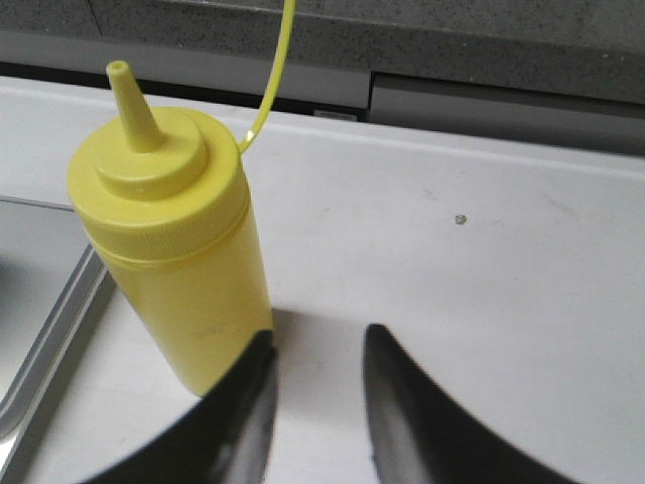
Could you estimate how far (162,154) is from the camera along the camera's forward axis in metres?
0.164

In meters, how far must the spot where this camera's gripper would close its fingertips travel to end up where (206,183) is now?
0.082

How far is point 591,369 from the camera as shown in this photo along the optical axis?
0.299 m

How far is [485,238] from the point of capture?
0.359 meters

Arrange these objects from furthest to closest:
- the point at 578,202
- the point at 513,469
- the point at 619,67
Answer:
the point at 578,202 → the point at 619,67 → the point at 513,469

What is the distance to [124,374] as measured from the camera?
0.297m

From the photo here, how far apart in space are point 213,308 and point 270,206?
18.0 cm

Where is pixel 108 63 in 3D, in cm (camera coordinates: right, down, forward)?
(-18.8, -14.9, 44.7)

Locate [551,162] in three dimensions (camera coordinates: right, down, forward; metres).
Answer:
(0.187, -0.054, 0.403)

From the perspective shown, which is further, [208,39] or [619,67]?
[208,39]

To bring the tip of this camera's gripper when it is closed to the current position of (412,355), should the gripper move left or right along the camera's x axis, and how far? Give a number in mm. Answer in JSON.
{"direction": "right", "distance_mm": 54}

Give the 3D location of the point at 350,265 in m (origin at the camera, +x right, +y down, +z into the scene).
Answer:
(0.021, 0.025, 0.345)

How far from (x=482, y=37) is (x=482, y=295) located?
0.177m

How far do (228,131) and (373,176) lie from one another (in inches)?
8.85

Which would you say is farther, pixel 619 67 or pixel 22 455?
pixel 619 67

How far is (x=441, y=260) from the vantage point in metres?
0.347

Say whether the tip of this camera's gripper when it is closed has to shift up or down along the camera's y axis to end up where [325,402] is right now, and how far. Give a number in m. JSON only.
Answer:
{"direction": "down", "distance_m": 0.067}

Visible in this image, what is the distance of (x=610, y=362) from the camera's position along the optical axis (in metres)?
0.301

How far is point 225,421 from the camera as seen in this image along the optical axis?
0.246 feet

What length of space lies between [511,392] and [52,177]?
365 mm

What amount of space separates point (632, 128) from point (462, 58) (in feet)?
0.516

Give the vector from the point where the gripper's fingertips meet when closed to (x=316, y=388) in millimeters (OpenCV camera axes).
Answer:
(-4, 61, 175)

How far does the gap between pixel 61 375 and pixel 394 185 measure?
0.858 ft

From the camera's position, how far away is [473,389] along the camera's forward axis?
0.292 metres

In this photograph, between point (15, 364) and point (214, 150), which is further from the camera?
point (15, 364)

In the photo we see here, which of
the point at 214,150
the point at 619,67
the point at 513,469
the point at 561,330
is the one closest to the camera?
the point at 513,469

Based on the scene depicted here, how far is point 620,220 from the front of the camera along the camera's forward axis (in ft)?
1.204
